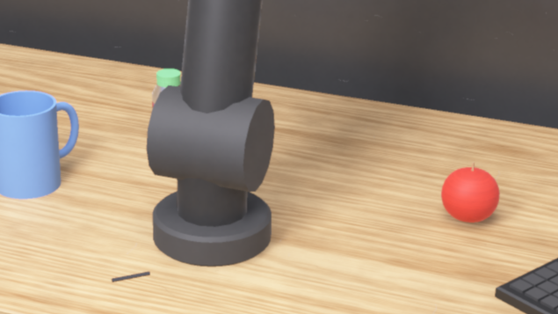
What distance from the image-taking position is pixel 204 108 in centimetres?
123.9

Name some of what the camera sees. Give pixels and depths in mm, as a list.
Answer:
- mug (28, 142): 1378 mm

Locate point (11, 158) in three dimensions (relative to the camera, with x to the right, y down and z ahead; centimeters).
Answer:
(-30.2, 0.2, 138.5)

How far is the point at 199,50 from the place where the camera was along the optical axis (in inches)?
48.53

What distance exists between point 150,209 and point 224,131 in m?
0.204

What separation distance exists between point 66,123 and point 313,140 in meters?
0.323

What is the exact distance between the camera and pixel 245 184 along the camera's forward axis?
4.072 ft

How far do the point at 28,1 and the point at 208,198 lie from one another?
0.783m

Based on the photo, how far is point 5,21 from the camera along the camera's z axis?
1954 millimetres

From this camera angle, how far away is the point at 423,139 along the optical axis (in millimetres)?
1580

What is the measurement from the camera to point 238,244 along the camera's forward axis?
1.270 m

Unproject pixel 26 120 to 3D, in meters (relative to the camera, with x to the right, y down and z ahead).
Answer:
(-0.281, -0.041, 1.366)

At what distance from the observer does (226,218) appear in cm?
128.3

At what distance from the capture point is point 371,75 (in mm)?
1773
